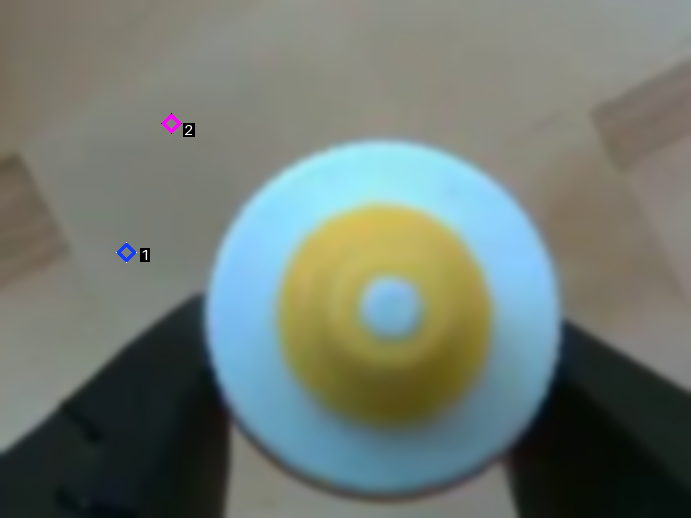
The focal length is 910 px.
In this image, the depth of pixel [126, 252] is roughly 19.0 cm.
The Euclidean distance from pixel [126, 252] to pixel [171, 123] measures 2.9 cm.
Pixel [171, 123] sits 18.7 cm from the camera.
